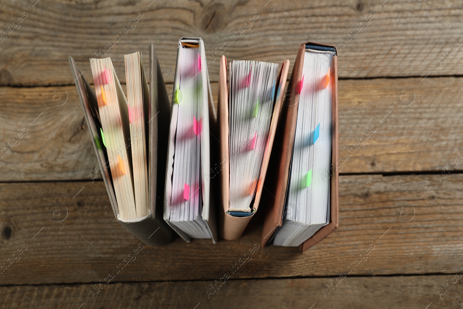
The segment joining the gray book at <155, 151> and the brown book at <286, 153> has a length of 10 cm.
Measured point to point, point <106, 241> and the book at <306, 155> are 24 cm apart.
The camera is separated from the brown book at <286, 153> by 26 cm.
